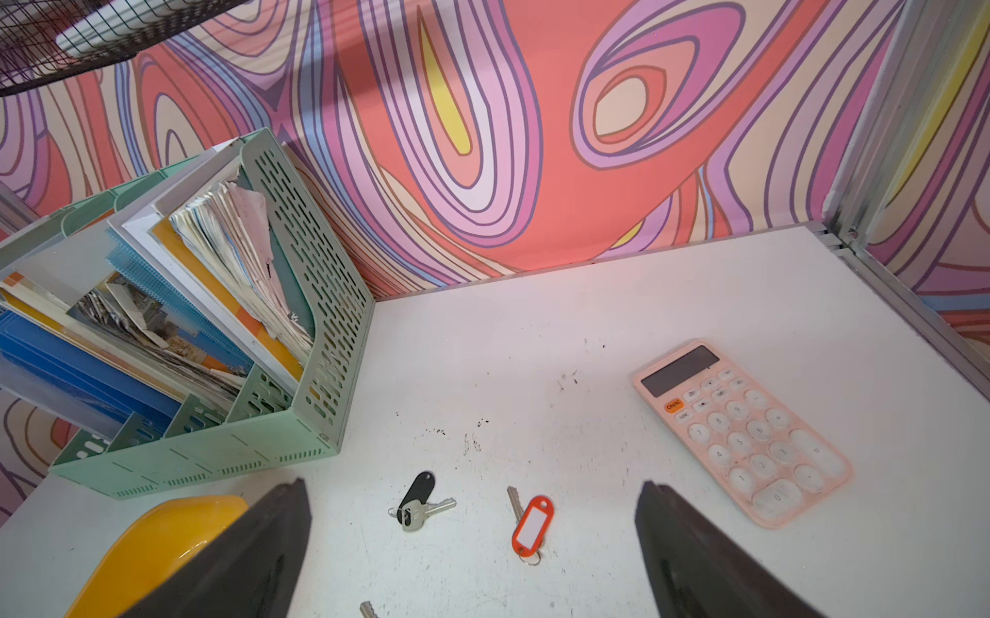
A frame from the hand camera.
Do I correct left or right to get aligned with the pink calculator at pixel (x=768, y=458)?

right

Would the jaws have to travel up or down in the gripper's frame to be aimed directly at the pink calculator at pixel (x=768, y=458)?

down

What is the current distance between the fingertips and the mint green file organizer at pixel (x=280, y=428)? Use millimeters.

roughly 356 millimeters

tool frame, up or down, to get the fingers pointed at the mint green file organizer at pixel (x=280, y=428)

down

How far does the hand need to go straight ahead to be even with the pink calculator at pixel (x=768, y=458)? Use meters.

roughly 0.137 meters

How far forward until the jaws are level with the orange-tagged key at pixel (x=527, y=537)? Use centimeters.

roughly 12.0 centimeters

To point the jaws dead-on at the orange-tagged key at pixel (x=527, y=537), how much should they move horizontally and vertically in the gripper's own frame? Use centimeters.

right: 4.1 centimeters, down: 20.6 centimeters

